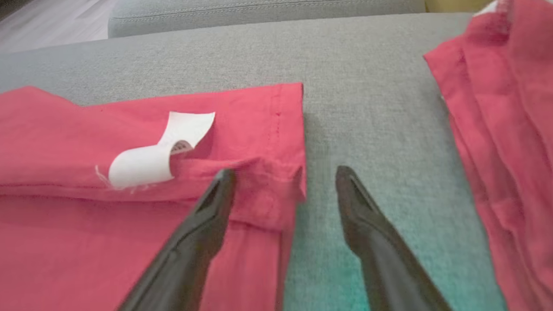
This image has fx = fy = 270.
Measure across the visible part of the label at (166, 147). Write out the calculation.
Physical span ≈ 5.9 cm
Endpoints: (113, 188), (214, 112)
Span in the image = sqrt((214 - 113)^2 + (188 - 112)^2) = 126 px
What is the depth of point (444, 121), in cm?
14.5
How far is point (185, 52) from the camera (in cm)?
23.3
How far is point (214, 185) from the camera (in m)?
0.094
